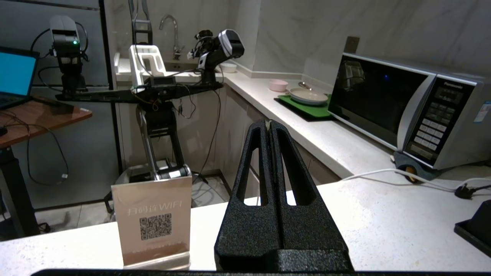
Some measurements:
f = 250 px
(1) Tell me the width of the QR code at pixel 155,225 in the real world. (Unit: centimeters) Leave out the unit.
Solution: 4.3
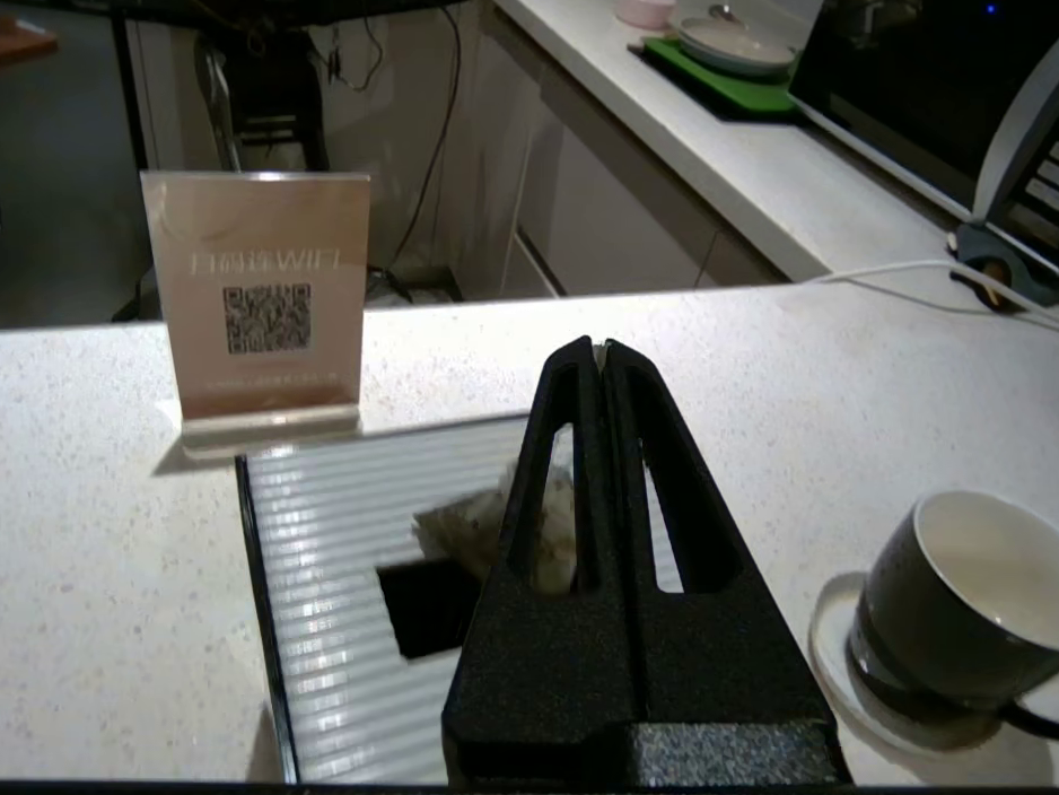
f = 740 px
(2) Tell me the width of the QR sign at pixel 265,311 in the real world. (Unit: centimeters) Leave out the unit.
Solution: 4.3
